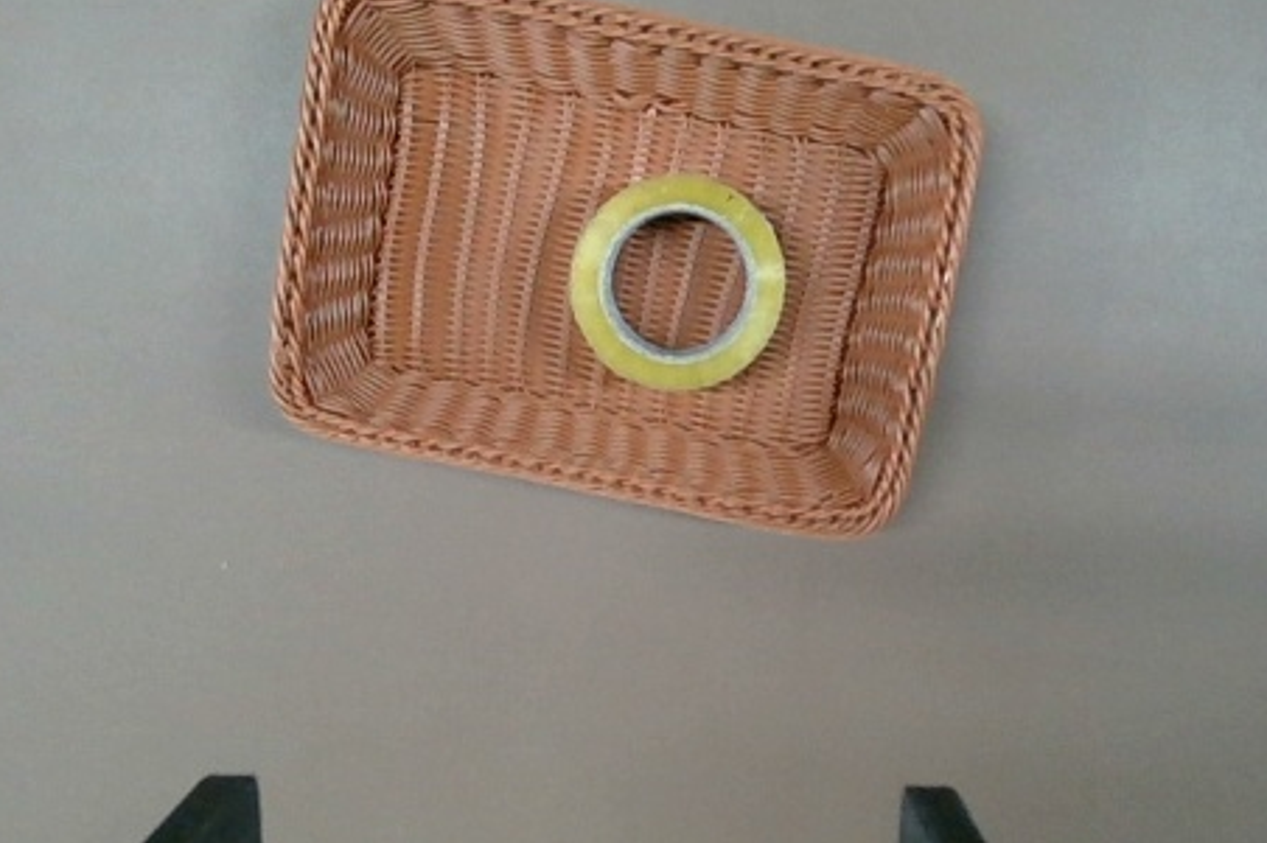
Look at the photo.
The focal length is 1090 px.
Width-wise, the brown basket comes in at 247 mm.
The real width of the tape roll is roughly 114 mm.
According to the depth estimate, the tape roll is 585 mm from the camera.
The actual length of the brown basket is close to 346 mm.
